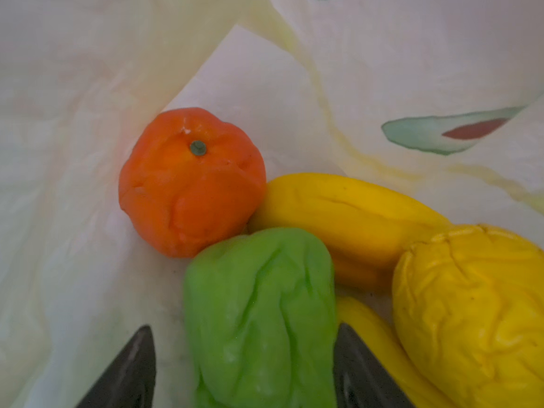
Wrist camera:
1. Point to a ridged long yellow toy fruit.
[348, 220]
2. For alignment with the round orange toy fruit located at [190, 189], what lateral step should the arm take?
Roughly 0.9 in left.
3. Work out how far the gripper fingertips are from the crumpled soft green toy fruit located at [260, 328].
The fingertips are 0.8 in from the crumpled soft green toy fruit located at [260, 328].
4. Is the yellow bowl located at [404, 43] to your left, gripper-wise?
I can't see the yellow bowl here.
5. Is my end effector aligned on the lumpy round yellow toy fruit located at [495, 322] inside 1 in?
no
